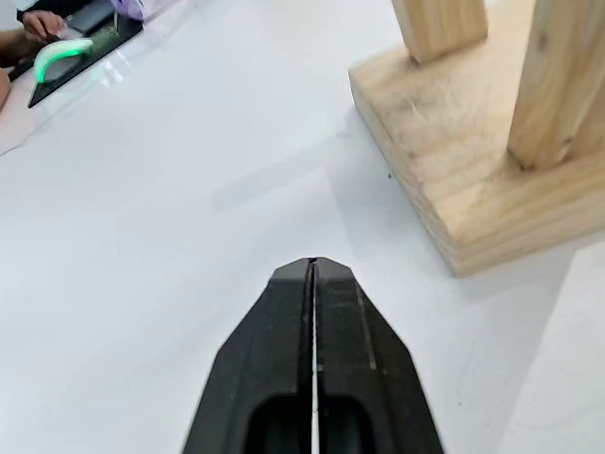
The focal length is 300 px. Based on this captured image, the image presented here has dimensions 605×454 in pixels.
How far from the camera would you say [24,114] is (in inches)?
20.54

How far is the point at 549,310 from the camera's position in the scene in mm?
99

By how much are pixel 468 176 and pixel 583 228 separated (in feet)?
0.145

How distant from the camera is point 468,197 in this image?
12.4 centimetres

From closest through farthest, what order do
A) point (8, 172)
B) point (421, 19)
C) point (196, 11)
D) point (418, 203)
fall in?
point (418, 203) → point (421, 19) → point (8, 172) → point (196, 11)

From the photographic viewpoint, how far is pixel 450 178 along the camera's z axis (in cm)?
13.2

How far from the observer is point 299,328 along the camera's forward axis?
0.062 m

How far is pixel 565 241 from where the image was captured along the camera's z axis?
4.21 inches

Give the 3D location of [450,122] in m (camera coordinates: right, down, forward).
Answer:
(0.073, -0.052, 0.151)

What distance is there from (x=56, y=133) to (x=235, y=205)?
1.180ft

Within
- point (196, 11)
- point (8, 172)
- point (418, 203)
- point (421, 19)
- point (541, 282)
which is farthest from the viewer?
point (196, 11)

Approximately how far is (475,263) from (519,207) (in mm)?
27

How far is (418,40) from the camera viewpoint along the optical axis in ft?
0.583

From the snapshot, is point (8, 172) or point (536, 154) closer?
point (536, 154)

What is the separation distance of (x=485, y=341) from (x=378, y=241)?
5.5 centimetres

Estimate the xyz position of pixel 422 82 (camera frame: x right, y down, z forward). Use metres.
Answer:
(0.069, -0.083, 0.177)

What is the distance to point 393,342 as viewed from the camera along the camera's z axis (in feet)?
0.196

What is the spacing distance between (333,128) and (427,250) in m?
0.105

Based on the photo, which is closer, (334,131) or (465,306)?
(465,306)

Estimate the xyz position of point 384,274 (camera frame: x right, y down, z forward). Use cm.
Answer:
(3.4, 2.0, 12.4)

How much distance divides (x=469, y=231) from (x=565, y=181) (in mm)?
40

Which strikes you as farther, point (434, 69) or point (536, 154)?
point (434, 69)

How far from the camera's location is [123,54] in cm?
48.8
